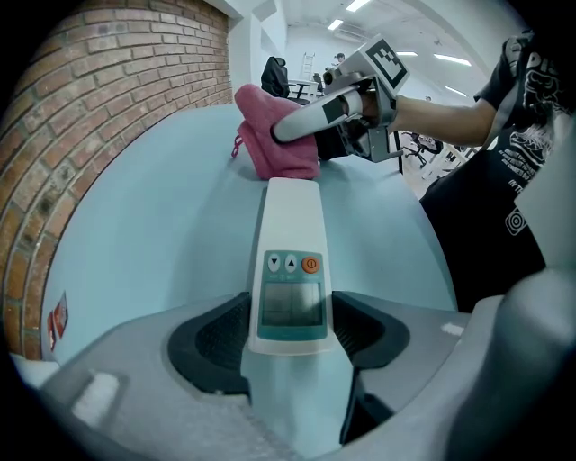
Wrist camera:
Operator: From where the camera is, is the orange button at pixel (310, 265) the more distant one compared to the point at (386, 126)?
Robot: no
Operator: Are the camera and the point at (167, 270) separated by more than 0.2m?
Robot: no
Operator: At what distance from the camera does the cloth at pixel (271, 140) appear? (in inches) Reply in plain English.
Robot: The depth of the cloth at pixel (271, 140) is 5.1in.
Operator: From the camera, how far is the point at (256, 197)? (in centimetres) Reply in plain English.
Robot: Relative to the camera, the point at (256, 197) sits at a depth of 15.1cm.
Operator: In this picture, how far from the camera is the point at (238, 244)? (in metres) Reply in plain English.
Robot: Looking through the camera, the point at (238, 244) is about 0.120m away.
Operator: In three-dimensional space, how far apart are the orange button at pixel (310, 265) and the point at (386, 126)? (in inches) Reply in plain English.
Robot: distance from the orange button at pixel (310, 265) to the point at (386, 126) is roughly 7.1in
